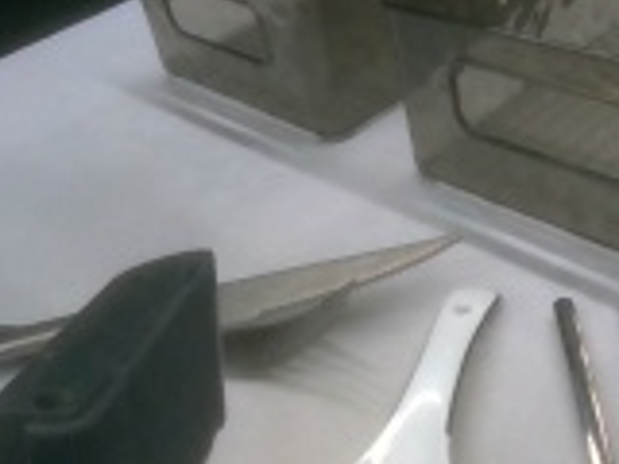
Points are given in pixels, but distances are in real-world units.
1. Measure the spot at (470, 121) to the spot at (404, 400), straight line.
116 mm
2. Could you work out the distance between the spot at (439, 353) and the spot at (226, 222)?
135 mm
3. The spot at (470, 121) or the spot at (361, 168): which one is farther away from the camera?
the spot at (361, 168)
